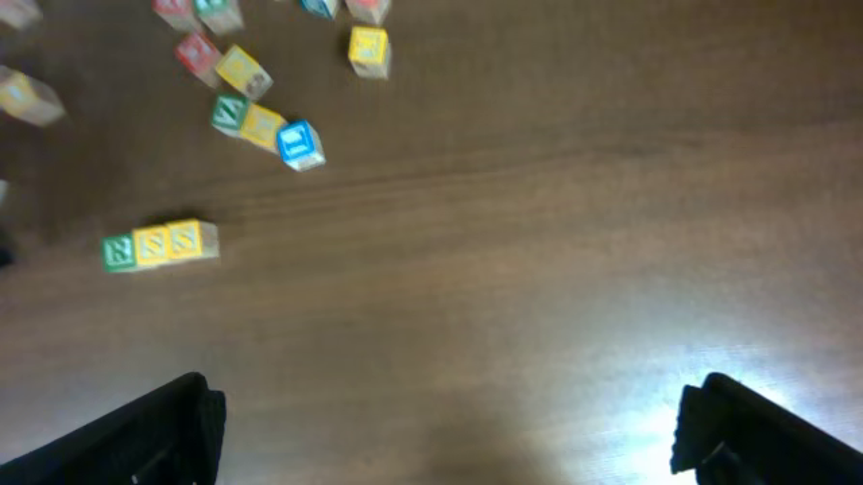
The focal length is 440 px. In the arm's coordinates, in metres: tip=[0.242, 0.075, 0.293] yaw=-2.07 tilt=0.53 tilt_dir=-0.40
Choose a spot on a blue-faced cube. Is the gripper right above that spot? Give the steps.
Blue-faced cube: at (298, 140)
Where the gripper would land: (448, 312)
Gap right in the picture ≈ -0.132 m
Gap up in the picture ≈ 0.149 m
Picture right, in the arm's axes = (cos(yaw), sin(yaw)) = (cos(-2.07), sin(-2.07)) = (-0.479, -0.878)
Picture up, in the arm's axes = (-sin(yaw), cos(yaw)) = (0.878, -0.479)
Move = gap right × picture right + gap up × picture up = -0.132 × (-0.479, -0.878) + 0.149 × (0.878, -0.479) = (0.194, 0.045) m
Target = tip + move = (0.242, 0.075) + (0.194, 0.045) = (0.436, 0.120) m
Distance to move = √(0.194² + 0.045²) = 0.199 m
Lined up (within 0.02 m)? 0.199 ≥ 0.02, so no
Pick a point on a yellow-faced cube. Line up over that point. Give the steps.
Yellow-faced cube: at (262, 123)
Where the gripper would land: (448, 312)
Gap right in the picture ≈ -0.166 m
Gap up in the picture ≈ 0.166 m
Picture right, in the arm's axes = (cos(yaw), sin(yaw)) = (cos(-2.07), sin(-2.07)) = (-0.479, -0.878)
Picture up, in the arm's axes = (-sin(yaw), cos(yaw)) = (0.878, -0.479)
Move = gap right × picture right + gap up × picture up = -0.166 × (-0.479, -0.878) + 0.166 × (0.878, -0.479) = (0.225, 0.066) m
Target = tip + move = (0.242, 0.075) + (0.225, 0.066) = (0.467, 0.141) m
Distance to move = √(0.225² + 0.066²) = 0.234 m
Lined up already (within 0.02 m)? 0.234 ≥ 0.02, so no
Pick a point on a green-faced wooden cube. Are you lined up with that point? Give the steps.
Green-faced wooden cube: at (117, 247)
Where the gripper would land: (448, 312)
Gap right in the picture ≈ -0.293 m
Gap up in the picture ≈ 0.055 m
Picture right, in the arm's axes = (cos(yaw), sin(yaw)) = (cos(-2.07), sin(-2.07)) = (-0.479, -0.878)
Picture up, in the arm's axes = (-sin(yaw), cos(yaw)) = (0.878, -0.479)
Move = gap right × picture right + gap up × picture up = -0.293 × (-0.479, -0.878) + 0.055 × (0.878, -0.479) = (0.189, 0.231) m
Target = tip + move = (0.242, 0.075) + (0.189, 0.231) = (0.431, 0.306) m
Distance to move = √(0.189² + 0.231²) = 0.298 m
Lined up (within 0.02 m)? 0.298 ≥ 0.02, so no
